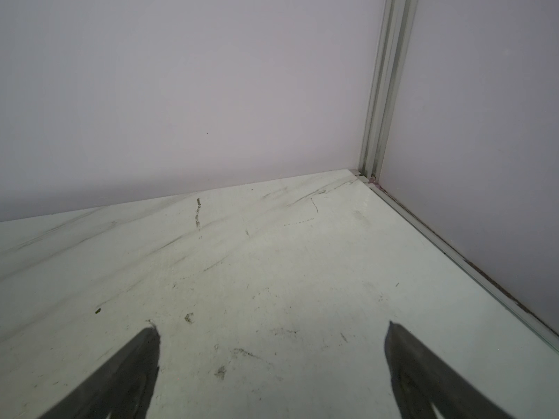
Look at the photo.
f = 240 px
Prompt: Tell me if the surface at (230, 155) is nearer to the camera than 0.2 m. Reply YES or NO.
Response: NO

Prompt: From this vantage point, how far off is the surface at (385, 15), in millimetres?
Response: 357

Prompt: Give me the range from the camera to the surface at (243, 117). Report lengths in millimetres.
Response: 376

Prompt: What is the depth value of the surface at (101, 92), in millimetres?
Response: 306

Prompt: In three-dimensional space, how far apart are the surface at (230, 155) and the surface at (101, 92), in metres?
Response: 0.195

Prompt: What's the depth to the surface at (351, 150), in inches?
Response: 18.4

